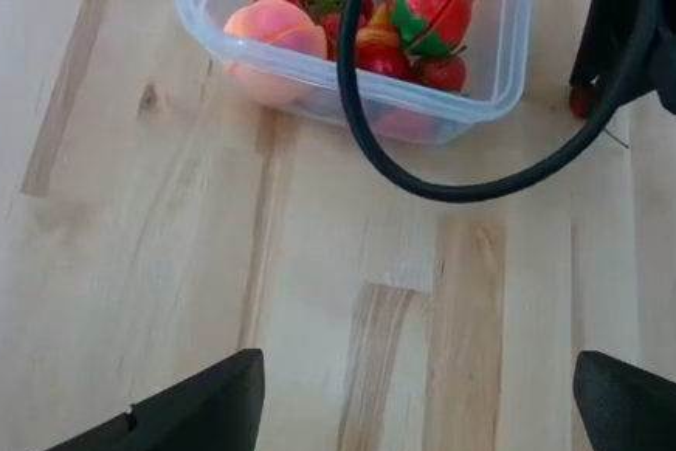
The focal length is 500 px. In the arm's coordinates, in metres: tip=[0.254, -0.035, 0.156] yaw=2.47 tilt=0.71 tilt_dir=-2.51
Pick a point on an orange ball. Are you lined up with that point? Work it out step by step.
Orange ball: at (287, 30)
Going straight down, the gripper lands at: (329, 419)
Offset right in the picture ≈ -0.034 m
Offset up in the picture ≈ 0.183 m
Picture right, in the arm's axes = (cos(yaw), sin(yaw)) = (cos(2.47), sin(2.47)) = (-0.783, 0.622)
Picture up, in the arm's axes = (-sin(yaw), cos(yaw)) = (-0.622, -0.783)
Move = offset right × picture right + offset up × picture up = -0.034 × (-0.783, 0.622) + 0.183 × (-0.622, -0.783) = (-0.087, -0.164) m
Goal = tip + move = (0.254, -0.035) + (-0.087, -0.164) = (0.167, -0.199) m
Length of the move = √((-0.087)² + (-0.164)²) = 0.186 m
Lined up (within 0.02 m)? 0.186 ≥ 0.02, so no
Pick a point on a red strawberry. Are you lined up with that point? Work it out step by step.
Red strawberry: at (439, 70)
Going straight down, the gripper lands at: (329, 419)
Offset right in the picture ≈ 0.052 m
Offset up in the picture ≈ 0.191 m
Picture right, in the arm's axes = (cos(yaw), sin(yaw)) = (cos(2.47), sin(2.47)) = (-0.783, 0.622)
Picture up, in the arm's axes = (-sin(yaw), cos(yaw)) = (-0.622, -0.783)
Move = offset right × picture right + offset up × picture up = 0.052 × (-0.783, 0.622) + 0.191 × (-0.622, -0.783) = (-0.160, -0.117) m
Goal = tip + move = (0.254, -0.035) + (-0.160, -0.117) = (0.094, -0.152) m
Length of the move = √((-0.160)² + (-0.117)²) = 0.198 m
Lined up (within 0.02 m)? 0.198 ≥ 0.02, so no
